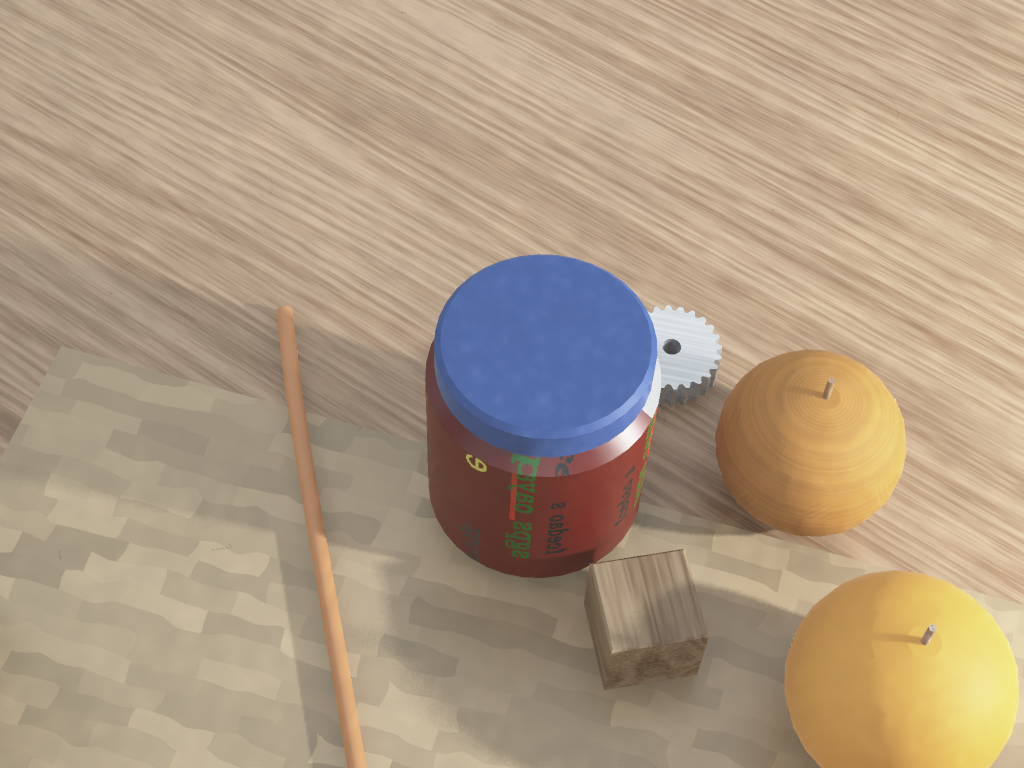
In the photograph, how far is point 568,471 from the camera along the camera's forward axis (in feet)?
1.714

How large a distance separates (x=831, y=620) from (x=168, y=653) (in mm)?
224

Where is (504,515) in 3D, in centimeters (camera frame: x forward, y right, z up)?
(54.8, -0.2, -4.3)

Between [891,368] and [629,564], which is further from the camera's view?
[891,368]

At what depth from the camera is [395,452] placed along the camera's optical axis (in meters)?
0.615

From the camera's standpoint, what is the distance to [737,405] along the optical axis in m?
0.574

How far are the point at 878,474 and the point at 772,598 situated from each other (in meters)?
0.061

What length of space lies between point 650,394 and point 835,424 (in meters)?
0.068

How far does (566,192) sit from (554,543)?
0.182 m

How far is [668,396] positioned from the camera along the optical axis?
0.627 meters

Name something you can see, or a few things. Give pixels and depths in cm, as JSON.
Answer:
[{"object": "gear", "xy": [685, 355], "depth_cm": 62.7}]

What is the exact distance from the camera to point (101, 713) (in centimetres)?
55.7

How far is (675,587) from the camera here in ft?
1.811

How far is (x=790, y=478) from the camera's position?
0.558 metres

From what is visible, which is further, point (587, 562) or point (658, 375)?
point (587, 562)

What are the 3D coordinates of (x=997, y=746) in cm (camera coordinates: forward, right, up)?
(51.2, 15.0, -11.2)

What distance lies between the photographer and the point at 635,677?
561mm

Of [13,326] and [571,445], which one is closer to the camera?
[571,445]
